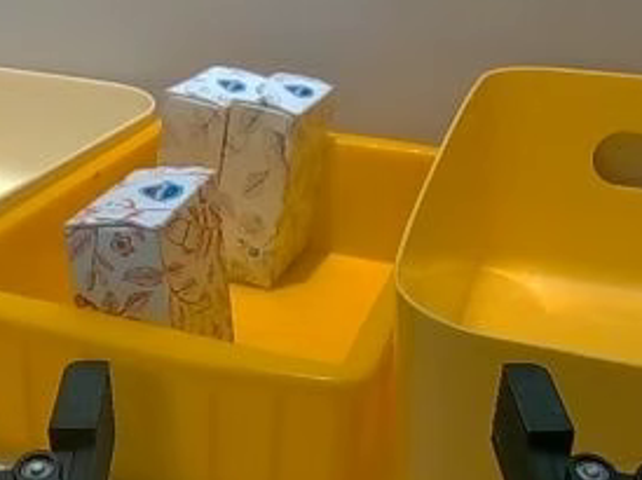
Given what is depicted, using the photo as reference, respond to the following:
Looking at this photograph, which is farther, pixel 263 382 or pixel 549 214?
pixel 549 214

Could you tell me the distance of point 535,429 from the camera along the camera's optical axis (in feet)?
0.525

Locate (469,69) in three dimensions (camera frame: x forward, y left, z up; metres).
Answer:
(0.501, -0.079, 0.092)

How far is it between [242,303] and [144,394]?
16.5 cm

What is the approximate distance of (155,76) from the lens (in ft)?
1.829

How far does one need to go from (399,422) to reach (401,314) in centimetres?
3.5

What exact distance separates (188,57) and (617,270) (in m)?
0.272

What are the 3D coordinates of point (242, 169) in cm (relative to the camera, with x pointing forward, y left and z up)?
(45.9, 4.0, 3.5)

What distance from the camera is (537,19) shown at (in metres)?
0.481

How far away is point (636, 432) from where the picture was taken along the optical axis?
0.221 m

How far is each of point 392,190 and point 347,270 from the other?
50 mm

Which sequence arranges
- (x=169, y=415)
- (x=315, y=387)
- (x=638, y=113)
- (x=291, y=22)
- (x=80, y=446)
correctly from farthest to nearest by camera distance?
1. (x=291, y=22)
2. (x=638, y=113)
3. (x=169, y=415)
4. (x=315, y=387)
5. (x=80, y=446)

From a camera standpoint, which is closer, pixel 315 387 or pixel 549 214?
pixel 315 387

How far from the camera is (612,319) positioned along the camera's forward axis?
1.599 ft

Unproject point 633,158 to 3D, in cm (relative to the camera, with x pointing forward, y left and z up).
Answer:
(49.2, -16.2, 4.3)

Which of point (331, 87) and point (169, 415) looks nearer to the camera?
point (169, 415)

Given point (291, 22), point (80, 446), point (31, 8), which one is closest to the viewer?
point (80, 446)

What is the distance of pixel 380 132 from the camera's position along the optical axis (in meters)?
0.529

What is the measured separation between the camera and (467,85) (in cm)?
50.5

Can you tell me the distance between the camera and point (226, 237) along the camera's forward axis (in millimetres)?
477

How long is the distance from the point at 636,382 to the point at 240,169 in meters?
0.278

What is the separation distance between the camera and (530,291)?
50.9 centimetres
